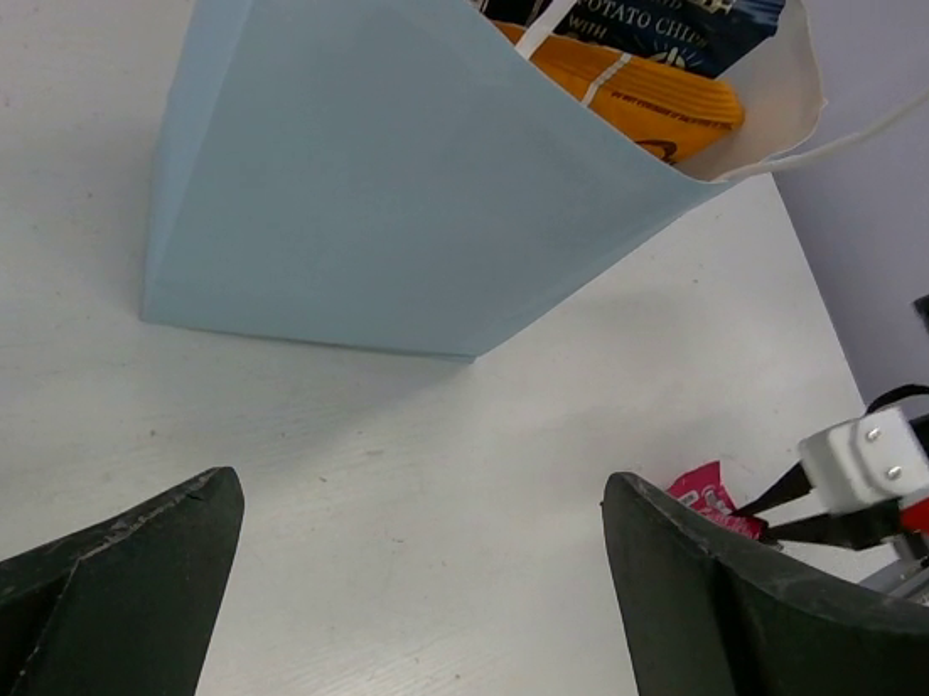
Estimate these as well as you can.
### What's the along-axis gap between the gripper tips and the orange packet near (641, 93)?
I'd say 5.4 in.

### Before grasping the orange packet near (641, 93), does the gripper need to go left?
Nope

